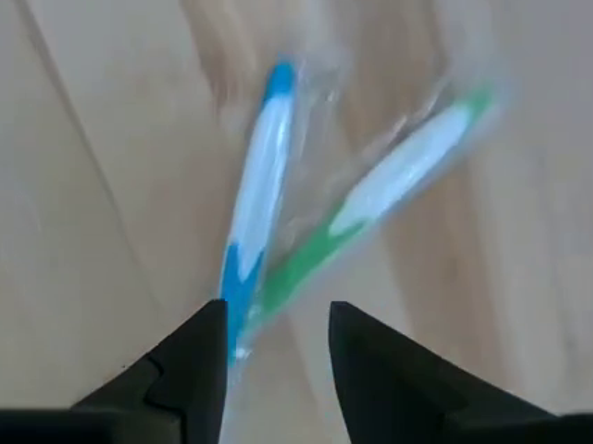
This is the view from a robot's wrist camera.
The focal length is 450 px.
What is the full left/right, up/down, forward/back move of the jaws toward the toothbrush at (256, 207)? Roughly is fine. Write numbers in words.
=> left by zero inches / up by zero inches / forward by two inches
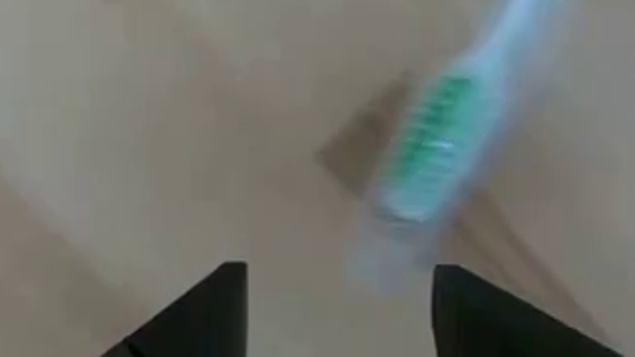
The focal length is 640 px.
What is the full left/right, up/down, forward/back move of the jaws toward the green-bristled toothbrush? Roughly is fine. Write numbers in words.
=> right by one inch / up by one inch / forward by one inch
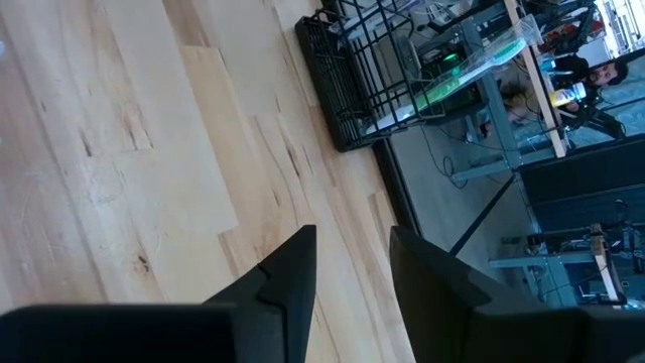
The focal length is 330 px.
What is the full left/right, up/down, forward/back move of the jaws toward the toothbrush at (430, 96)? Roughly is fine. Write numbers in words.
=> right by four inches / up by one inch / forward by ten inches
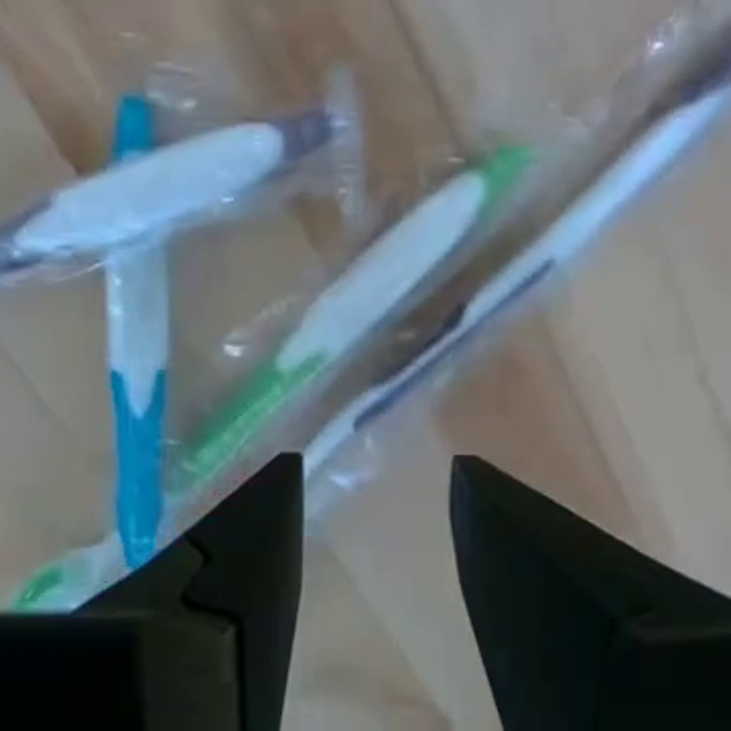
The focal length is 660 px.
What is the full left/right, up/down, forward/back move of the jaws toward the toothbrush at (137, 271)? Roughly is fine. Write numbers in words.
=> left by two inches / up by one inch / forward by two inches
